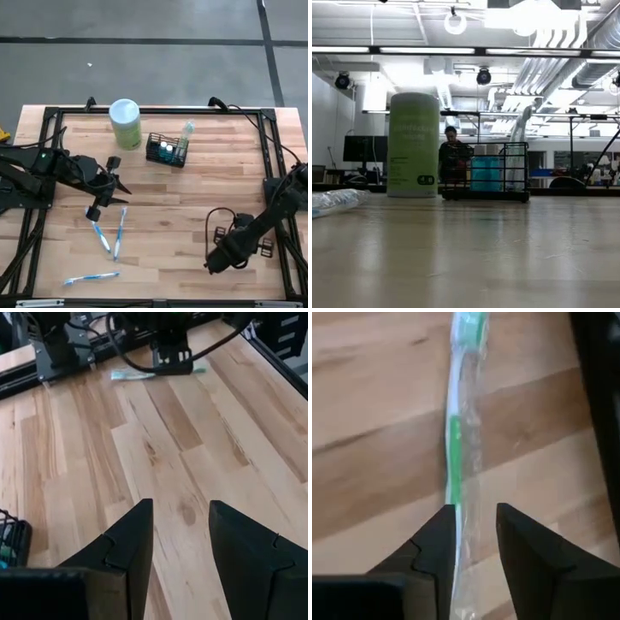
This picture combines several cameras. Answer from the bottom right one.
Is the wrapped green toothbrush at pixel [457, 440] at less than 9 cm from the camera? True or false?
False

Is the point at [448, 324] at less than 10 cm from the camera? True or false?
False

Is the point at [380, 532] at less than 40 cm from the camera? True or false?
True

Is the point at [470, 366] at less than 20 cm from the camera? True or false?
True

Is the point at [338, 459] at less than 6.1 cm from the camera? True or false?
False

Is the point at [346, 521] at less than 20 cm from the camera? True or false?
True

